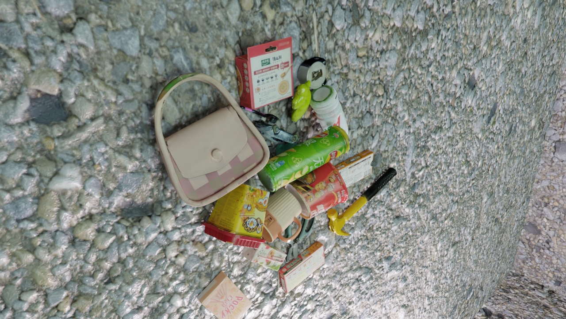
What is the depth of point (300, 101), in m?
0.888
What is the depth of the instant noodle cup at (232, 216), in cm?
87.2
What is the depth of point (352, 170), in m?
1.156
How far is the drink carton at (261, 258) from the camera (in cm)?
102.2
